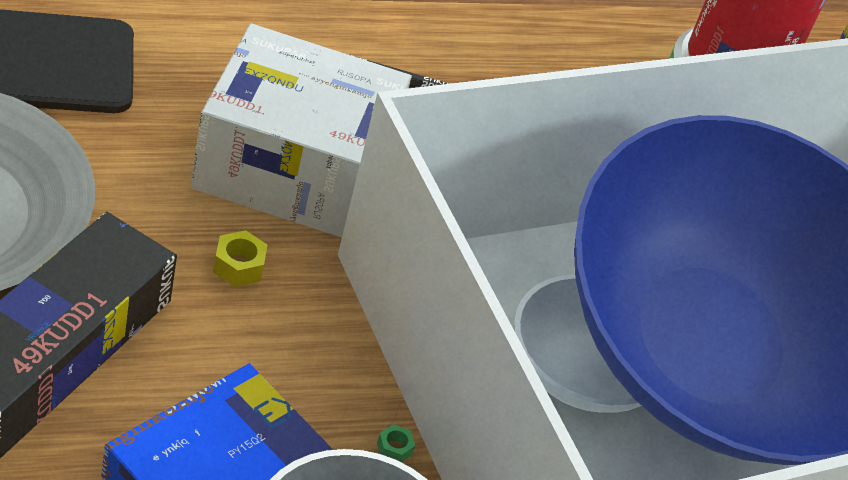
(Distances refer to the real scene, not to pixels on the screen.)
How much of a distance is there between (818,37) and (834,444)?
41.1cm

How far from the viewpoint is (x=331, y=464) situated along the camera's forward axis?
71.1 centimetres

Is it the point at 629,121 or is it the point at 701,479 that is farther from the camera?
the point at 629,121

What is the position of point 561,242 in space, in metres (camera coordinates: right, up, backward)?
(0.078, -0.001, -0.936)

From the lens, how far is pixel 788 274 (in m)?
0.886

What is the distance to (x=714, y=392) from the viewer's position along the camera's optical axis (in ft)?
2.766

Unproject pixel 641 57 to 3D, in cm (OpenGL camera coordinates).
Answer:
(14.2, 11.9, -107.5)

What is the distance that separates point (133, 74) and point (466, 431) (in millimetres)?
329

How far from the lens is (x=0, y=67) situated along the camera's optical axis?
933 millimetres

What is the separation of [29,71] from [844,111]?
47.5 cm

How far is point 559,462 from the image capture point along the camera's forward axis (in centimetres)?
68.9

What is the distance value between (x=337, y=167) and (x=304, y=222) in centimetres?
4.9

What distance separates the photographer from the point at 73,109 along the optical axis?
3.053 ft

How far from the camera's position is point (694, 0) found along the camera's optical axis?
94.89 inches

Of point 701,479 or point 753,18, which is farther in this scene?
point 753,18

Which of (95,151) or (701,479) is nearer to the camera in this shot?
(701,479)

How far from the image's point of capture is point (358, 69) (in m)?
0.918
